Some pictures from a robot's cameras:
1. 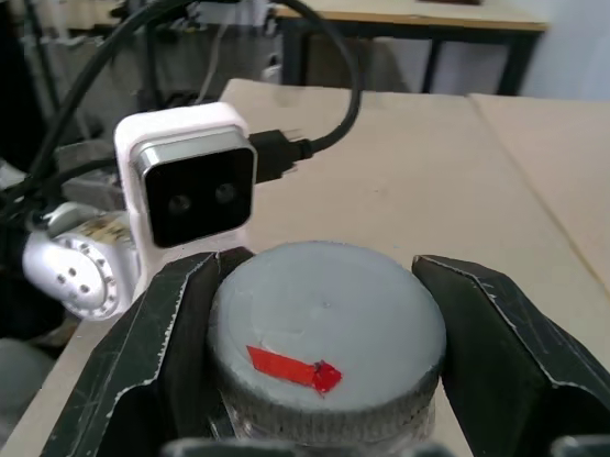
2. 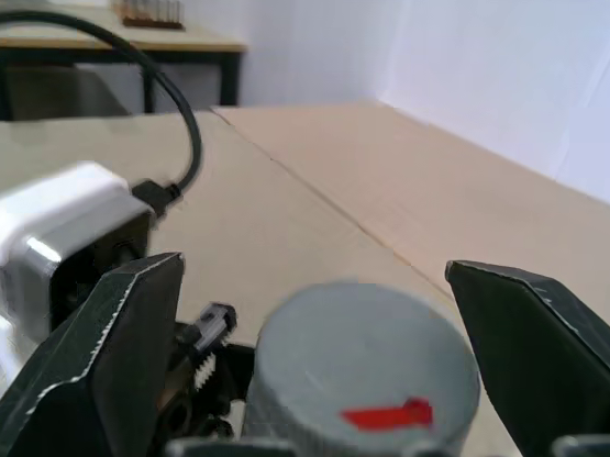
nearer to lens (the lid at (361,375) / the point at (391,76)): The lid at (361,375)
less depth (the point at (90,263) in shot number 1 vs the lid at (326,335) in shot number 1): The lid at (326,335) in shot number 1
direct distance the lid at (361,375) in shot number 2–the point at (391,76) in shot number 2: 34.9in
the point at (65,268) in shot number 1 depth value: 9.5in
